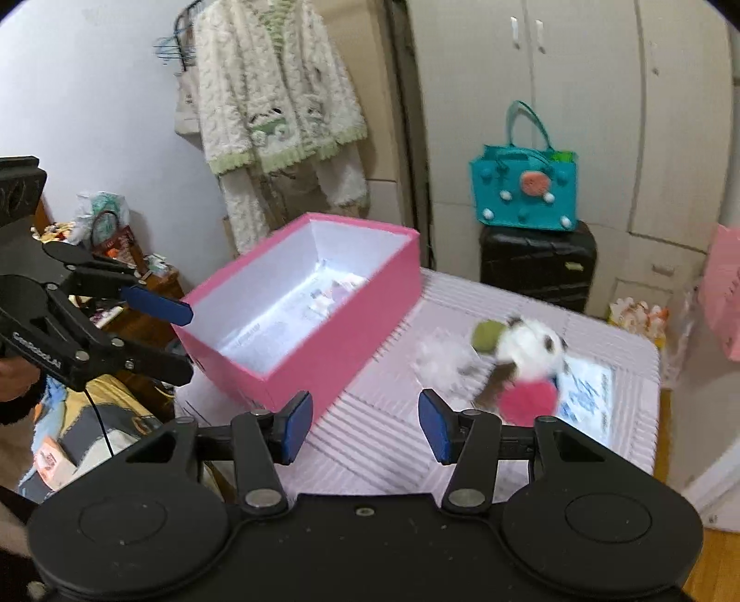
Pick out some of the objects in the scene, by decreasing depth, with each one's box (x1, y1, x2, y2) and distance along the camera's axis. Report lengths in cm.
1. wooden nightstand: [102, 270, 184, 422]; 93.6 cm
2. clear plastic bag: [68, 191, 130, 244]; 88.4 cm
3. black suitcase: [480, 222, 597, 313]; 83.0 cm
4. white fluffy cardigan: [195, 0, 367, 175]; 81.4 cm
5. teal felt handbag: [470, 100, 577, 231]; 79.5 cm
6. pink box: [175, 213, 421, 420]; 51.0 cm
7. clear plastic bag: [412, 327, 491, 411]; 35.1 cm
8. blue and white booklet: [556, 355, 614, 447]; 31.5 cm
9. panda plush toy: [474, 317, 567, 426]; 31.3 cm

